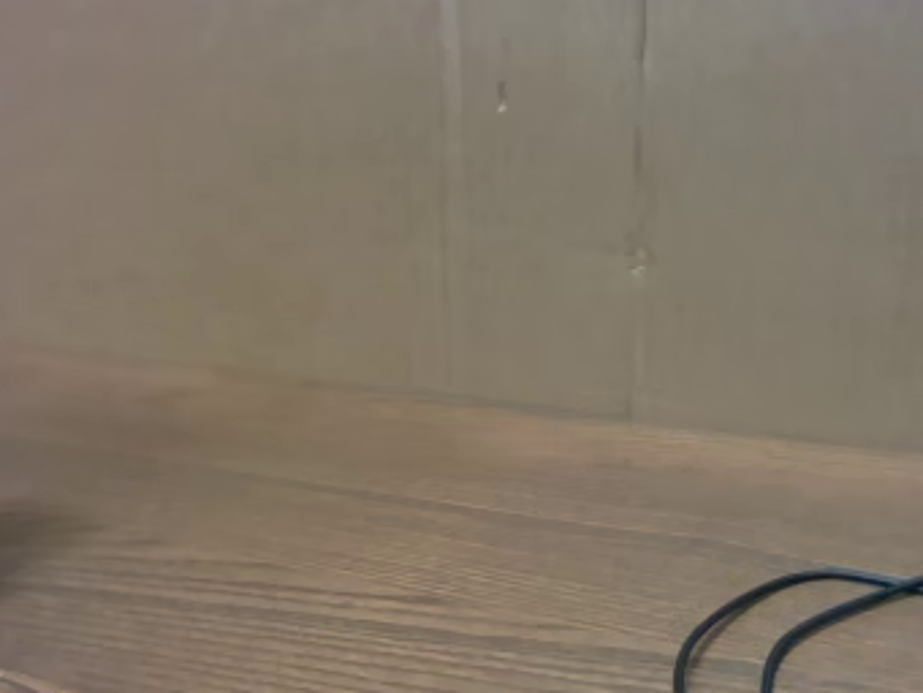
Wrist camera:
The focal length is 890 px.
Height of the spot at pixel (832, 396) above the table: 3.4 cm.
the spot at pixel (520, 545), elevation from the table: 0.0 cm.
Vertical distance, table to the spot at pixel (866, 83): 23.4 cm.
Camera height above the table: 26.3 cm.
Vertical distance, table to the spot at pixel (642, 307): 8.5 cm.
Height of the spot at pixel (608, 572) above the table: 0.0 cm.
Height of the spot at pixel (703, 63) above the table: 24.6 cm.
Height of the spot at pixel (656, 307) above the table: 8.6 cm.
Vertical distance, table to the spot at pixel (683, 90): 23.0 cm.
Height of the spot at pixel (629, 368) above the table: 3.9 cm.
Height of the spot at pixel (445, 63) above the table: 24.9 cm.
